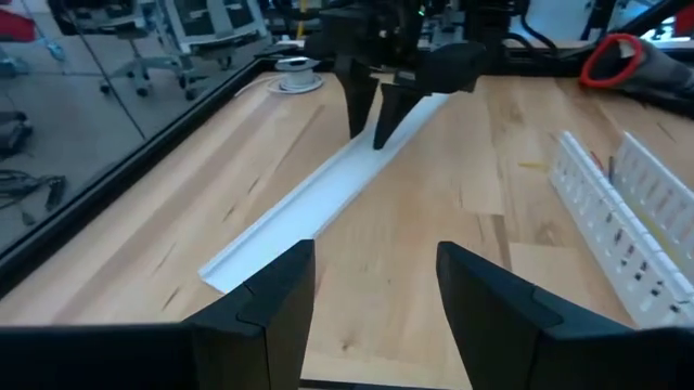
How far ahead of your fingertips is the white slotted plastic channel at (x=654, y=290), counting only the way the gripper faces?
74 millimetres
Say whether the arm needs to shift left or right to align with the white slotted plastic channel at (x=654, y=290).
right
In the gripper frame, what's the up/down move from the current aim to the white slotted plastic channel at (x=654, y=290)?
down 63 millimetres
